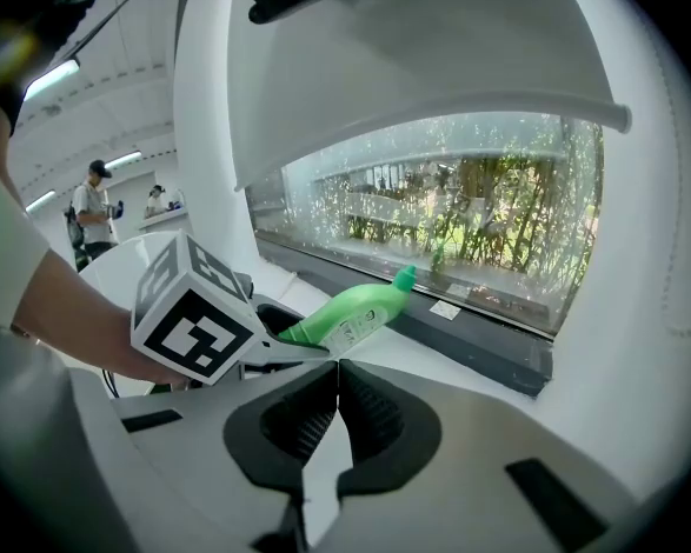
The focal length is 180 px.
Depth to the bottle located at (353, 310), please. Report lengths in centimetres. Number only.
21.9
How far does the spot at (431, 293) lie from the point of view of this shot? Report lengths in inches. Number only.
12.4
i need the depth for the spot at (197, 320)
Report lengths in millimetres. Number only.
83
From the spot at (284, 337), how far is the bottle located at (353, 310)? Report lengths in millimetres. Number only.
93
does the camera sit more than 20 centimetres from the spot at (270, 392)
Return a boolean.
False
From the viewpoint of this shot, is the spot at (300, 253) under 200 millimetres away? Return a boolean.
False
